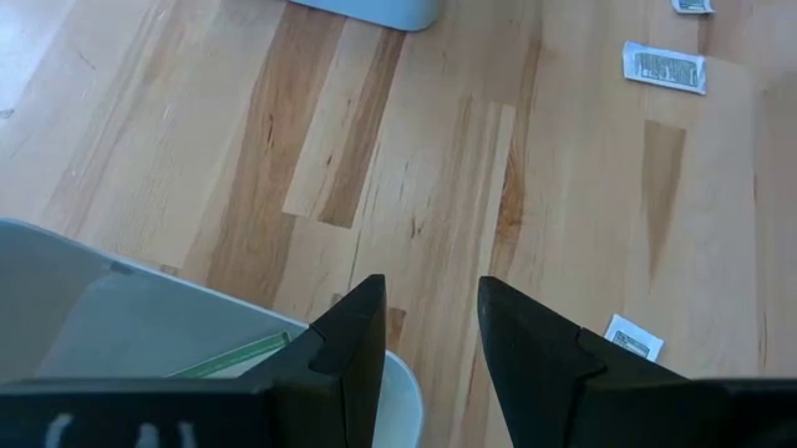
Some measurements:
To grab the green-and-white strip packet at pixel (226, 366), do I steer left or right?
left
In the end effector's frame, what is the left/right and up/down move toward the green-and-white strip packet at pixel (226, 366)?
left: 107 mm / down: 91 mm
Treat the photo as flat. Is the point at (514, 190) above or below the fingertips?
above
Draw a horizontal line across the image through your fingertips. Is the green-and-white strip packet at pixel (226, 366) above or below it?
below
